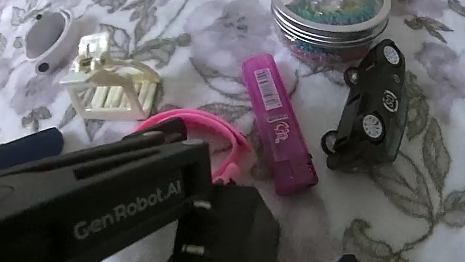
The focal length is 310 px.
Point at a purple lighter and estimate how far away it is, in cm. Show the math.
Location: (280, 125)
Opposite edges: (257, 131), (296, 117)
Size in pixels = √((296 - 257)² + (131 - 117)²) = 41 px
Real size ≈ 2.1 cm
Distance from the camera = focal length · real size / size in pixels = 310 · 2.1 / 41 = 15.9 cm
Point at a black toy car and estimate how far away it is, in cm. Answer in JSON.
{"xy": [375, 104], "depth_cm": 12.5}
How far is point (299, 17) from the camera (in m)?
0.14
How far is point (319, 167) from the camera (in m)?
0.15
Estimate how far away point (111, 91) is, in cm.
18.2
